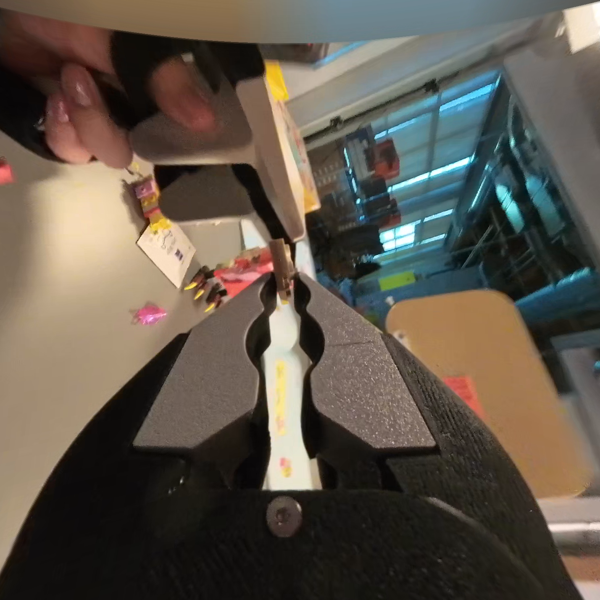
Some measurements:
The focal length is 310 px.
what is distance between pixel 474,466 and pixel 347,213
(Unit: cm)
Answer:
Estimated: 507.4cm.
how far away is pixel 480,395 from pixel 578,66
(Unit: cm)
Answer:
Somewhere around 371.8cm.
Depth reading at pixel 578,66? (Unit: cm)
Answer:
Pixel 578,66 sits about 275.2cm away.
